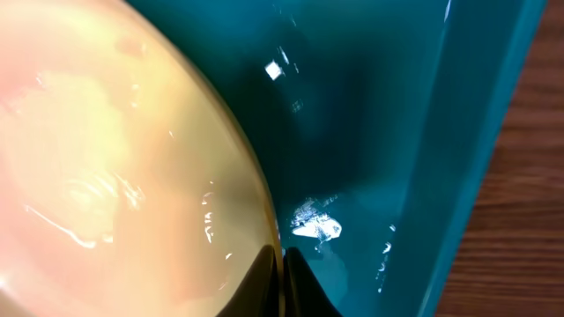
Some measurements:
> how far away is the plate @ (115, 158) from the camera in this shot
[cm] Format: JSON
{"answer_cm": 10.4}
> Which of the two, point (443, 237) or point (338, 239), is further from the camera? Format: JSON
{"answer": "point (338, 239)"}
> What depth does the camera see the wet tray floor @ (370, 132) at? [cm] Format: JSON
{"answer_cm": 10.0}
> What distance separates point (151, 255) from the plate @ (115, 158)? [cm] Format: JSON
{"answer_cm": 4.0}
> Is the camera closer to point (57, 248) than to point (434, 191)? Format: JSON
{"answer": false}
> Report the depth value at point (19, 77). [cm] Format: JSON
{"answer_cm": 10.4}
